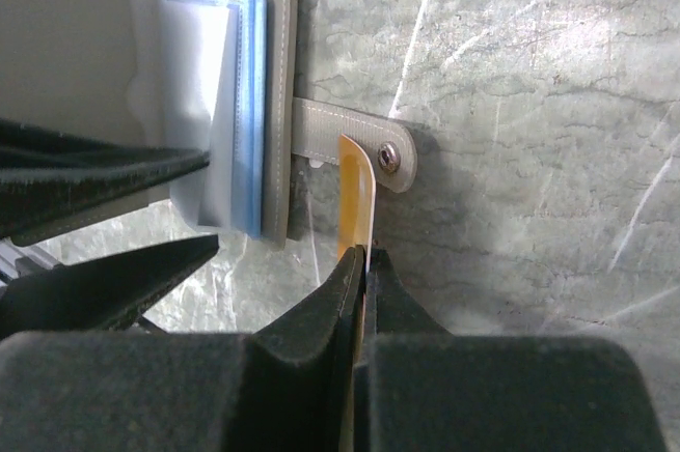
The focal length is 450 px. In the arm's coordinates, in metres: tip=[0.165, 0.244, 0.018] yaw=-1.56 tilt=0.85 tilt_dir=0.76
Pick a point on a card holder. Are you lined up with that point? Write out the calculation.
Card holder: pixel (59, 11)
Going straight down, the gripper lands at: (392, 246)
Error right in the picture ≈ -0.118 m
Error up in the picture ≈ 0.080 m
Picture right, in the arm's axes = (cos(yaw), sin(yaw)) = (cos(-1.56), sin(-1.56)) = (0.011, -1.000)
Picture up, in the arm's axes = (-sin(yaw), cos(yaw)) = (1.000, 0.011)
Move = error right × picture right + error up × picture up = -0.118 × (0.011, -1.000) + 0.080 × (1.000, 0.011) = (0.079, 0.119) m
Target = tip + move = (0.165, 0.244) + (0.079, 0.119) = (0.244, 0.363) m
Distance to move = √(0.079² + 0.119²) = 0.143 m
Lined up (within 0.02 m)? 0.143 ≥ 0.02, so no
